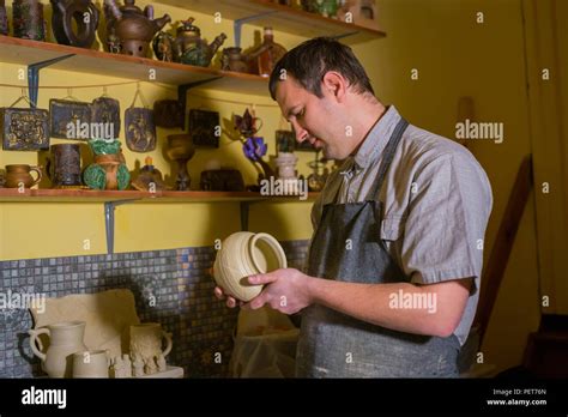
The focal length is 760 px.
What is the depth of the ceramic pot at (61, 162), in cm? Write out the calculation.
Opposite edges: (63, 143), (63, 186)
Real size ≈ 12.9 cm
Apparent size = 186 - 143 = 43 px
Distance = focal length × real size / apparent size = 760 × 12.9 / 43 = 228.0 cm
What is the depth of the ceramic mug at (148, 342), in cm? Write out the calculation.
Opposite edges: (129, 341), (172, 341)
Real size ≈ 13.6 cm
Apparent size = 172 - 129 = 43 px
Distance = focal length × real size / apparent size = 760 × 13.6 / 43 = 240.4 cm
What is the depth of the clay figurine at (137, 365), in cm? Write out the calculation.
Opposite edges: (137, 355), (139, 377)
Real size ≈ 6.6 cm
Apparent size = √((139 - 137)² + (377 - 355)²) = 22 px
Distance = focal length × real size / apparent size = 760 × 6.6 / 22 = 228.0 cm
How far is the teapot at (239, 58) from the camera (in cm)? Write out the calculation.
Opposite edges: (220, 59), (254, 59)
Real size ≈ 12.7 cm
Apparent size = 254 - 220 = 34 px
Distance = focal length × real size / apparent size = 760 × 12.7 / 34 = 283.9 cm
